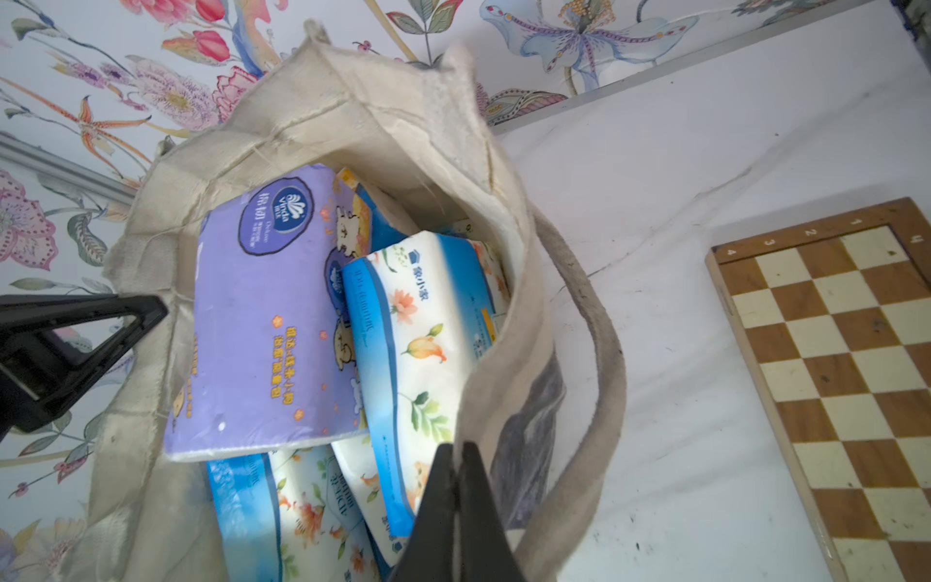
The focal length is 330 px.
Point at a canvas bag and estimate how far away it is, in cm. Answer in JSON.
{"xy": [344, 107], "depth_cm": 18.2}
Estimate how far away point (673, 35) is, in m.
0.38
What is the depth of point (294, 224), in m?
0.17
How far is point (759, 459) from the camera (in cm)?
25.6
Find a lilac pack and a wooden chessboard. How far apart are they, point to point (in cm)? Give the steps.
Lilac pack: pixel (269, 393), depth ≈ 15.3 cm
Wooden chessboard: pixel (822, 285), depth ≈ 24.5 cm
Offset across the image ≈ 36.7 cm
Depth offset = 24.5 − 15.3 = 9.2 cm
Total distance = √(offset across the image² + depth offset²) = √(36.7² + 9.2²) = 37.8 cm
